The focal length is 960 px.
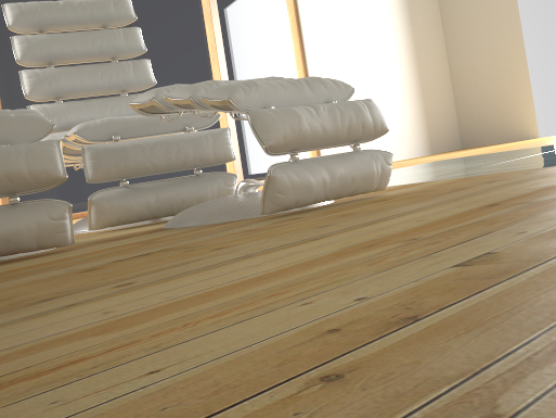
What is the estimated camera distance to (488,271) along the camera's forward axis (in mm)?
1061

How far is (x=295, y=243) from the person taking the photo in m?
1.76

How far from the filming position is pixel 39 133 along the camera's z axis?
2616mm

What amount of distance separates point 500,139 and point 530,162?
16.4 feet

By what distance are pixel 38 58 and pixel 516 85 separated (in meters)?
5.49

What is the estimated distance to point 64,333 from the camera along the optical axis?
108 cm

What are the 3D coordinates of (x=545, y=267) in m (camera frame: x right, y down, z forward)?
(0.28, 0.06, 1.03)

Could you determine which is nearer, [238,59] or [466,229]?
[466,229]

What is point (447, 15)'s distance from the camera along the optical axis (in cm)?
869

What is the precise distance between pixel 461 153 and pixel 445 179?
3.75 m

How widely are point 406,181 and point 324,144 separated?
3.04ft

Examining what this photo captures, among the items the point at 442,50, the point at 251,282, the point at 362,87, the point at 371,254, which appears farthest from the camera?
the point at 442,50

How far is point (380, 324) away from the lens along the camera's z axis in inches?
33.6

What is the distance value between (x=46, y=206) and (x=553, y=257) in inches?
67.0

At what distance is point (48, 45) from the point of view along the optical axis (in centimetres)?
387

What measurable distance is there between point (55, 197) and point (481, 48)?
15.5 ft

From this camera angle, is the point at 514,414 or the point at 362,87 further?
the point at 362,87

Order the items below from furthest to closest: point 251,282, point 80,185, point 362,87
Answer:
point 362,87, point 80,185, point 251,282

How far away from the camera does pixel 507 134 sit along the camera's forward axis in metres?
8.51

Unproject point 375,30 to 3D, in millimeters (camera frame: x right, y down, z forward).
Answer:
(797, -1450, 7764)

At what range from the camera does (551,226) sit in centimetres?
141

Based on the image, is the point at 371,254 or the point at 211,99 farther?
the point at 211,99

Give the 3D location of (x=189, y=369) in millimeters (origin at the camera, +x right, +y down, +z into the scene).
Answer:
(-71, 128, 781)
